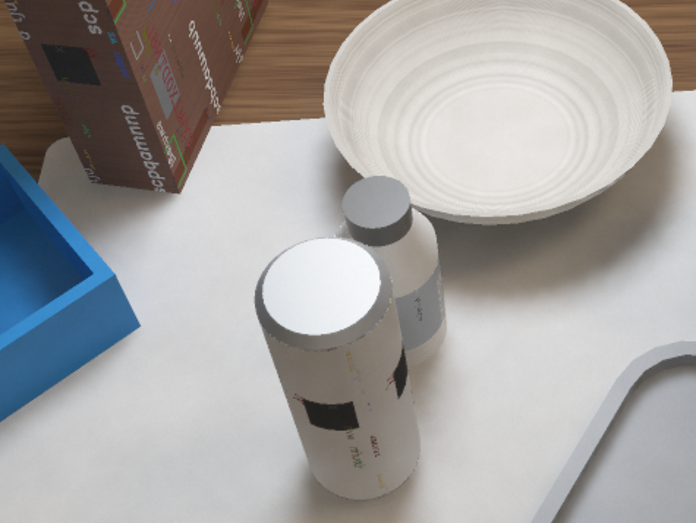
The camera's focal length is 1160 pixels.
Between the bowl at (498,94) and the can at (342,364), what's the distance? 28.4 cm
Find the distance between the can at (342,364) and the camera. 43.5 cm
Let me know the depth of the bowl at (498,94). 66.8 cm
